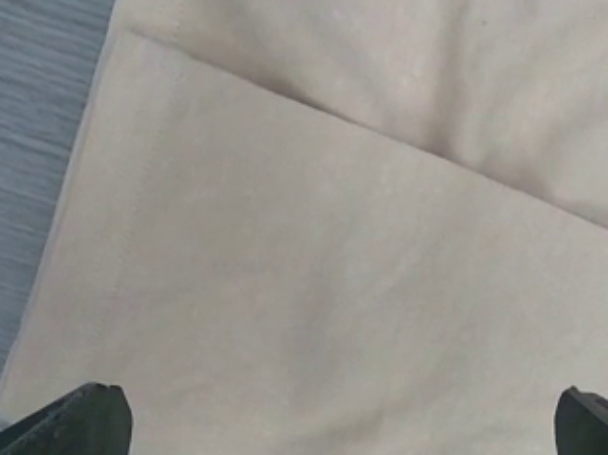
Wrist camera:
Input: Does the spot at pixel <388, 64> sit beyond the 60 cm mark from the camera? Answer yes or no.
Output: no
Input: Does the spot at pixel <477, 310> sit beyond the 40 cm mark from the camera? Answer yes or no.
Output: no
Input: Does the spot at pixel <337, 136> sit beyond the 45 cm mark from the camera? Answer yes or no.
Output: no
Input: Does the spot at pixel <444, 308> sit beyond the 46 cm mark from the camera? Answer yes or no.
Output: no
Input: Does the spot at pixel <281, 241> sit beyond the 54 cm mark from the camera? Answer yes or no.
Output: no
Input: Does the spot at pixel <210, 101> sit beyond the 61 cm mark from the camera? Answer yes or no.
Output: no
